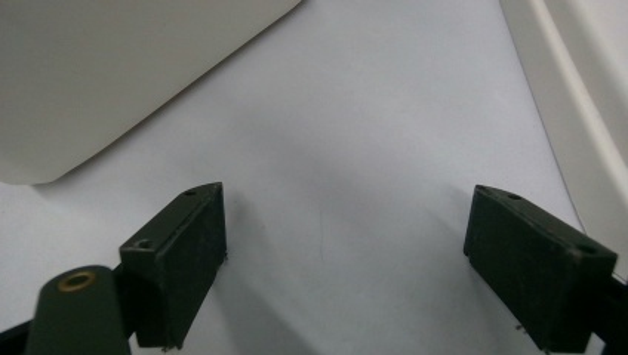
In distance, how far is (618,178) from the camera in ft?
0.322

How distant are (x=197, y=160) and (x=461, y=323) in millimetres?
105

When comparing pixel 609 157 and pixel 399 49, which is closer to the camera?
pixel 609 157

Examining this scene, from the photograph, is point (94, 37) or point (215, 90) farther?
point (215, 90)

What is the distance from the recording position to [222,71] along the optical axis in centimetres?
14.2

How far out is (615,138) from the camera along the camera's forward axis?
0.103 meters

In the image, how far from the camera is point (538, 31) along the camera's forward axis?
0.135m

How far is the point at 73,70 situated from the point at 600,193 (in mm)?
165

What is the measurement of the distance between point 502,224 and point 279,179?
0.072m

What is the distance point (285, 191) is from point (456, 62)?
99 mm

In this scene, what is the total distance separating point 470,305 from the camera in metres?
0.098

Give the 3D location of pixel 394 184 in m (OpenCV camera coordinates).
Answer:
(0.030, 0.002, 0.117)

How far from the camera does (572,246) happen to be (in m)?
0.061

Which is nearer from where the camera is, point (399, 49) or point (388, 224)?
point (388, 224)

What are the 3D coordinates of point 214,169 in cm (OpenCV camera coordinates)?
(-3.7, -0.3, 12.0)

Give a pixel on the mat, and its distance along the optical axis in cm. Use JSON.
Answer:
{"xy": [356, 133], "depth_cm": 12.7}

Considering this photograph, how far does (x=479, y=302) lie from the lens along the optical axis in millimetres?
99

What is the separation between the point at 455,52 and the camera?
14.8cm
